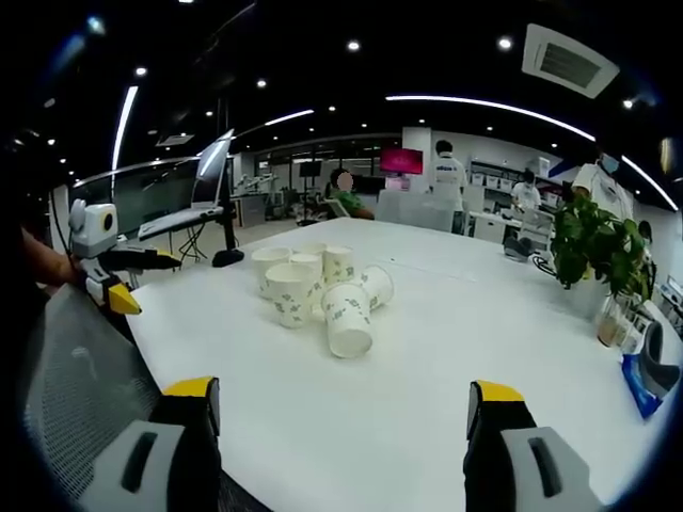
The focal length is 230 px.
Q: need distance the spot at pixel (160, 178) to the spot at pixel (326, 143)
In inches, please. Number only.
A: 172.5
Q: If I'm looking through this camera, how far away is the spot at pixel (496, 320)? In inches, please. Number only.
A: 13.6
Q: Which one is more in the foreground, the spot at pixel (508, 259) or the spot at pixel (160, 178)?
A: spot at pixel (508, 259)
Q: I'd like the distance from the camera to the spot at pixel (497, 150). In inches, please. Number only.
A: 138.0
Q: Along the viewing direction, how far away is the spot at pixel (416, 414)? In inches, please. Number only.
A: 7.6
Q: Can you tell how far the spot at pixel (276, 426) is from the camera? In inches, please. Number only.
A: 7.0
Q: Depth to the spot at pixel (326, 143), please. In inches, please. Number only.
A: 196.7
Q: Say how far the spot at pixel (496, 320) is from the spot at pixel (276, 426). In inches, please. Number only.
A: 15.7
